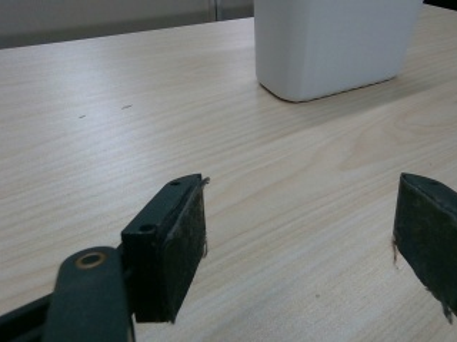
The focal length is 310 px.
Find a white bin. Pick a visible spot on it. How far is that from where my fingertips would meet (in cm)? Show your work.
Where the fingertips would meet: pixel (301, 191), depth ≈ 11.4 cm
White bin: pixel (332, 43), depth ≈ 23.9 cm
Ahead = object depth - fingertip depth = 23.9 - 11.4 = 12.5 cm
Right of the fingertips ≈ 3.4 cm
Down from the fingertips ≈ -10.7 cm
Straight-line distance = sqrt(ahead^2 + right^2 + down^2) = sqrt(12.5^2 + 3.4^2 + (-10.7)^2) = 16.8 cm
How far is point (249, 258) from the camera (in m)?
0.144
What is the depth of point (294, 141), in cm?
22.2
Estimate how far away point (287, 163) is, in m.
0.202
